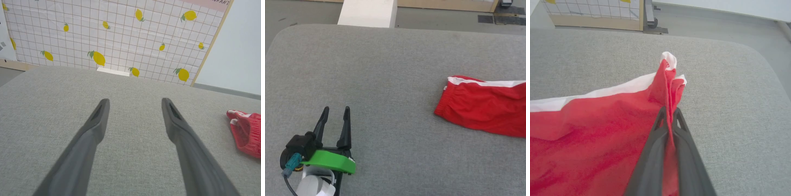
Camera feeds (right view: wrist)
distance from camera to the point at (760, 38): 96 centimetres
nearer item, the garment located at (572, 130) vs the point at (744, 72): the garment located at (572, 130)
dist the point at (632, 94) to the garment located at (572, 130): 8 centimetres
